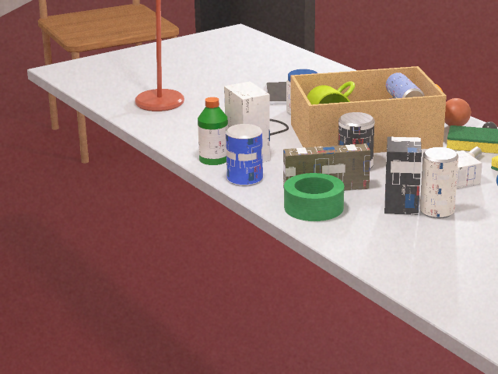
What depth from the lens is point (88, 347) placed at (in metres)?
2.863

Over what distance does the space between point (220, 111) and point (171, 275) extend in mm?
1074

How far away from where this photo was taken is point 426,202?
2.013 meters

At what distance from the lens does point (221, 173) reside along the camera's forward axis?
2.223m

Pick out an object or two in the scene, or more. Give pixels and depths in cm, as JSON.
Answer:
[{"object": "can", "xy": [439, 182], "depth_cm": 198.2}, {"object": "bottle", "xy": [212, 133], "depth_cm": 223.1}]

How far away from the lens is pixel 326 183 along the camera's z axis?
2.077m

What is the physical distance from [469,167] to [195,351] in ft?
3.399

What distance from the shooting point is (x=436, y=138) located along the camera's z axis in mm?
2315

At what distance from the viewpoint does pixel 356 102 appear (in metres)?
2.249

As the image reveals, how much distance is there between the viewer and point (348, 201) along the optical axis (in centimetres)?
209.1

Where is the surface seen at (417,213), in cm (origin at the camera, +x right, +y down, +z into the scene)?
(32.2, 5.1, 203.0)

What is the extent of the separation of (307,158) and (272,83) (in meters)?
0.638

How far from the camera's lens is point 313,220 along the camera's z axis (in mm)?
2015

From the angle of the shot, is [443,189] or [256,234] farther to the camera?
[256,234]

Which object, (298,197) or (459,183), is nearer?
(298,197)

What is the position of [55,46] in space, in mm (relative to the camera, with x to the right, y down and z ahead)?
(-964, -701, 5299)

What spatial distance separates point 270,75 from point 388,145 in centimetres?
82.6
